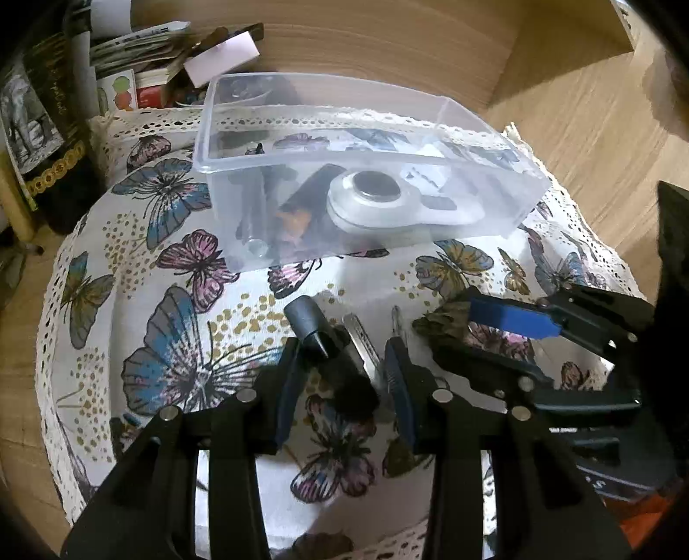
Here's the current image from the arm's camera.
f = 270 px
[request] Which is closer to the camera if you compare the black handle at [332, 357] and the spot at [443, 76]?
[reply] The black handle at [332, 357].
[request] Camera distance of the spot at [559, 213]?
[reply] About 316 mm.
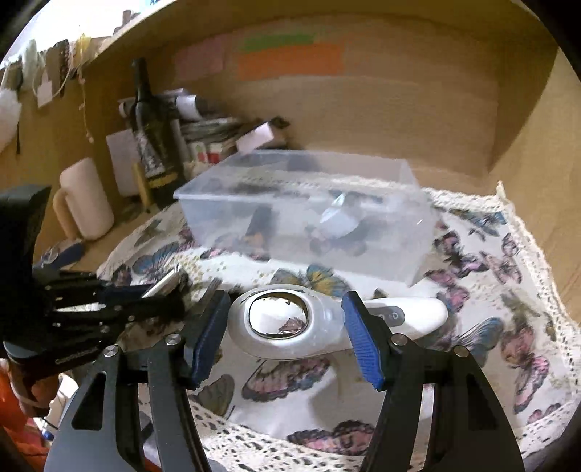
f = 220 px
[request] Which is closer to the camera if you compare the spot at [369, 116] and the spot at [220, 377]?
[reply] The spot at [220, 377].
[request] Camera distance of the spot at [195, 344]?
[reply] About 72 mm.
